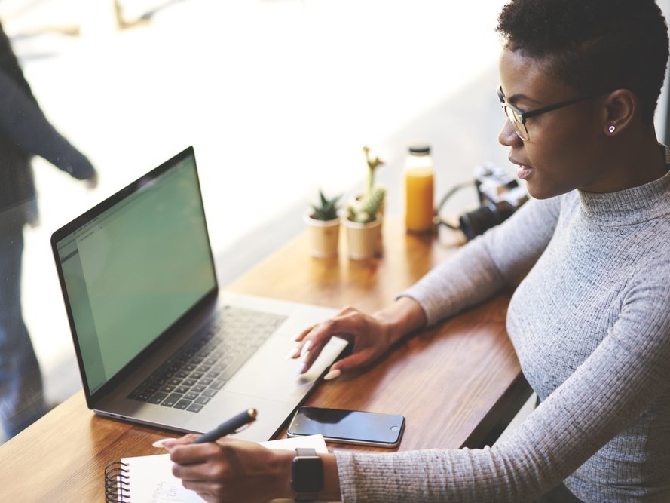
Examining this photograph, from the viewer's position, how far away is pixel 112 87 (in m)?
1.38

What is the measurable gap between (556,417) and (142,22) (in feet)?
3.39

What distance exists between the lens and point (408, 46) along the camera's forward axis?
2.51 m

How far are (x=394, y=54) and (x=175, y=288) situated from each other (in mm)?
1449

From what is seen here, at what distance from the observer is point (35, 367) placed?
130 centimetres

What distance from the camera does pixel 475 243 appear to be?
1474 mm

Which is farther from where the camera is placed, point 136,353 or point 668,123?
point 668,123

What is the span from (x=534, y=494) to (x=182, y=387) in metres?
0.57

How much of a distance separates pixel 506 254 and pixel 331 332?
1.29ft

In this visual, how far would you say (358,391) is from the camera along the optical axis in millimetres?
1205

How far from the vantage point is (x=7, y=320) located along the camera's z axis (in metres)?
1.22

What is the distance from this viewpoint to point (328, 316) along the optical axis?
1.41m

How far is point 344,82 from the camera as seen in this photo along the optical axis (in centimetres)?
234

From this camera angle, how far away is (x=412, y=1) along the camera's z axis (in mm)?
2398

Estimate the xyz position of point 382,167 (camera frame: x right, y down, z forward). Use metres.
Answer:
(0.19, -0.34, 3.04)

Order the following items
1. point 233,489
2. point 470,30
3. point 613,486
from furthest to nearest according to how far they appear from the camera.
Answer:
1. point 470,30
2. point 613,486
3. point 233,489

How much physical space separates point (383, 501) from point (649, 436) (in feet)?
1.27

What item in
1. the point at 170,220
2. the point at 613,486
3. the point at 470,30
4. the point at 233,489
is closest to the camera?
the point at 233,489

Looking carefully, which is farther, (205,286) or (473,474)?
(205,286)

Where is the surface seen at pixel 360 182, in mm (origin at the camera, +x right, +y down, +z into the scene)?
(92, -245, 2689)

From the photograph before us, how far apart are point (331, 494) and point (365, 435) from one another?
17 cm

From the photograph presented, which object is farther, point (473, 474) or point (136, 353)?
point (136, 353)

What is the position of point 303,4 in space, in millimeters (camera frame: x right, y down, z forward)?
(-83, -645, 1974)
